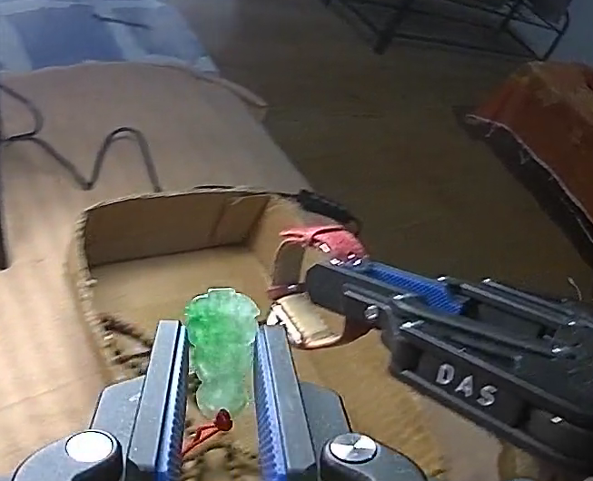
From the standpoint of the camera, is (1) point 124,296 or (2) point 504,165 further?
(2) point 504,165

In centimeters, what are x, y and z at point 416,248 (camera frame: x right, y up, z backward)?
(25.5, -1.8, -117.1)

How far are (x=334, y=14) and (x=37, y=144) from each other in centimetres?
165.7

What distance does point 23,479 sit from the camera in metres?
0.067

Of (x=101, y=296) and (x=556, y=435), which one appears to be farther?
(x=101, y=296)

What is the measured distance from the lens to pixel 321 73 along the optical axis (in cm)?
153.0

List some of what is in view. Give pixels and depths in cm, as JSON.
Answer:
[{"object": "green pendant", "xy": [220, 361], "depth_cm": 11.8}]

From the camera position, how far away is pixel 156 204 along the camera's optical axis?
0.381 m

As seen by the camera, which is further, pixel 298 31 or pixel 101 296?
pixel 298 31

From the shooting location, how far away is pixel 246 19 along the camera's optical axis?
158.0 centimetres

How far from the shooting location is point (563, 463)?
0.437ft

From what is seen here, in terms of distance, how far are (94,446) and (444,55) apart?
7.364ft

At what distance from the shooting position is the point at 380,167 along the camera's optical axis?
4.366 feet

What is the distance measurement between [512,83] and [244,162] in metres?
1.285

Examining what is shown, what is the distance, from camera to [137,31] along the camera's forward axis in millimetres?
658

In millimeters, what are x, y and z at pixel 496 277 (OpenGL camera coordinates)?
(462, -89, -1234)

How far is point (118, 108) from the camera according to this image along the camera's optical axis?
0.525 metres

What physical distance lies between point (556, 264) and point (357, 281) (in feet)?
4.482
